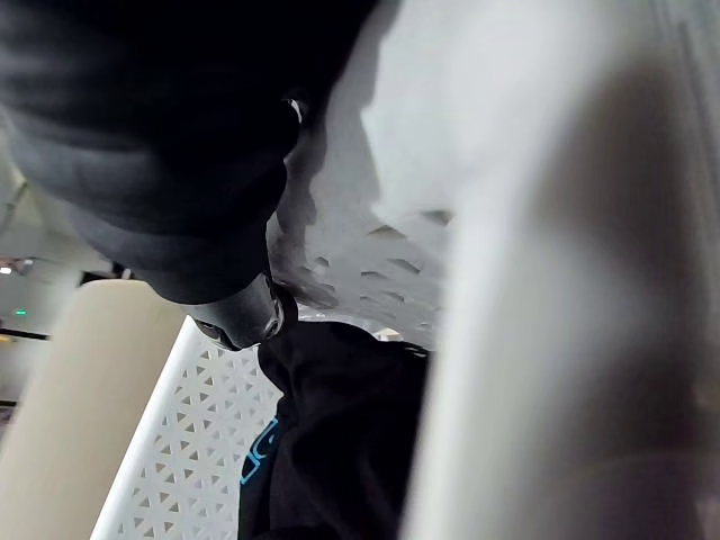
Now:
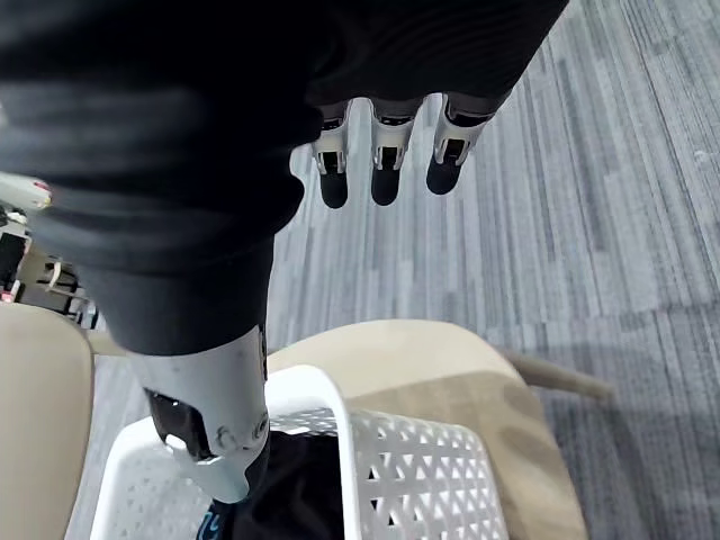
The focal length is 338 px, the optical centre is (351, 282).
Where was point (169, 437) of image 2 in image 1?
moved
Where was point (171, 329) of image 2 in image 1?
on the gripper
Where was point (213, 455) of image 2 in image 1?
moved
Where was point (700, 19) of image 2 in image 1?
out of view
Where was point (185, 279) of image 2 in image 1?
on the gripper
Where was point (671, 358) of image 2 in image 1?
out of view
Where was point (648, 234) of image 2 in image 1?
out of view
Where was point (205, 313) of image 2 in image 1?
on the gripper
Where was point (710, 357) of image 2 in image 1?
out of view
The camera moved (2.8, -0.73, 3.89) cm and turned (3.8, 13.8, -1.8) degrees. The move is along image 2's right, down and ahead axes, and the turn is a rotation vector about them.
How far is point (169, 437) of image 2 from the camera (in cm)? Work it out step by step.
In image 1: it moved, so can't triangulate
Depth by eye ≈ 8.9 cm
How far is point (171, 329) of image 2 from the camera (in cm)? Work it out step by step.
In image 1: it moves with the camera, so can't triangulate
Depth by eye ≈ 6.2 cm
